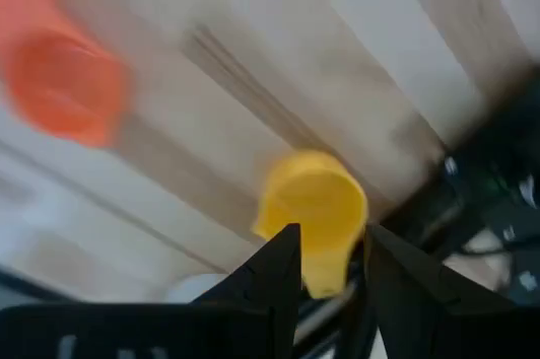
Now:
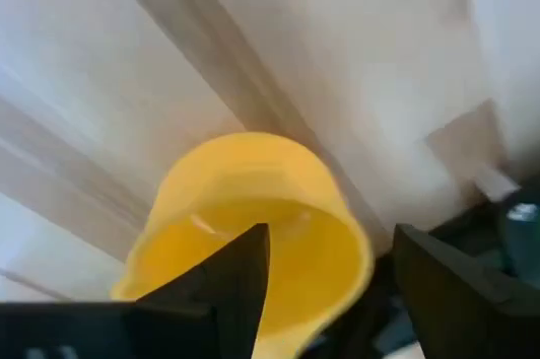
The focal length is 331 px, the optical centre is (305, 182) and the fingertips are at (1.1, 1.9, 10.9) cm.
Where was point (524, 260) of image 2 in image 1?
[476, 201]
